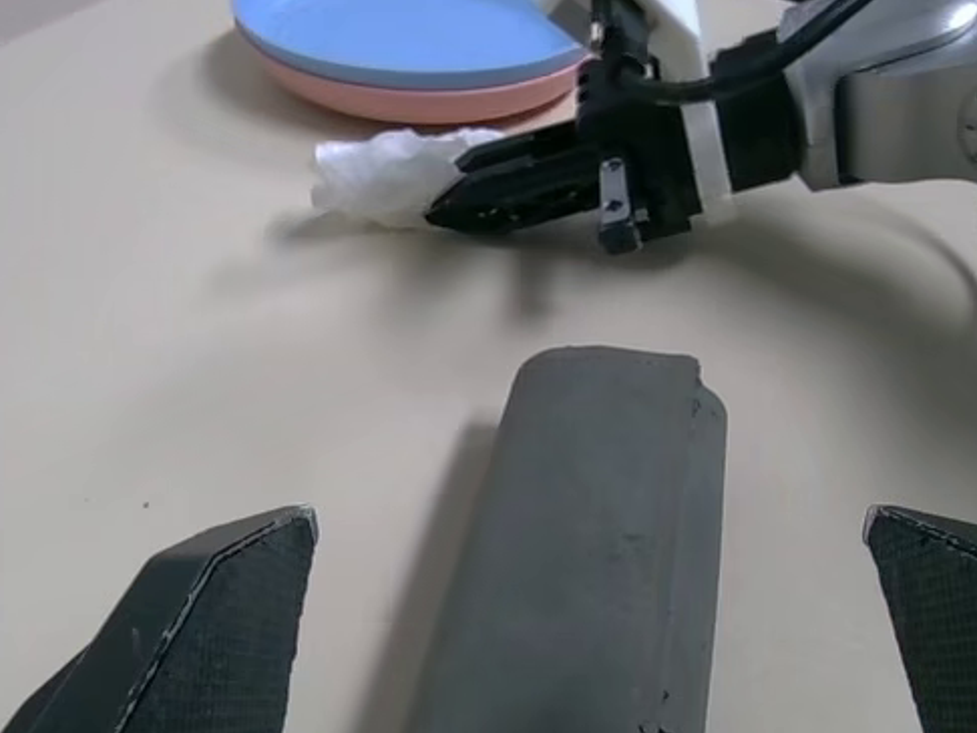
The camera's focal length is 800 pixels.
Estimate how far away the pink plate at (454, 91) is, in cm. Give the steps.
Real size ≈ 13.6 cm
Edges: (280, 83), (562, 96)
Size in pixels = √((562 − 280)² + (96 − 83)²) = 282 px
Distance from the camera = focal length × real size / size in pixels = 800 × 13.6 / 282 = 38.6 cm
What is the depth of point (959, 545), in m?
0.08
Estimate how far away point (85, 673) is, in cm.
6.4
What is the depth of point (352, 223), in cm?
32.5
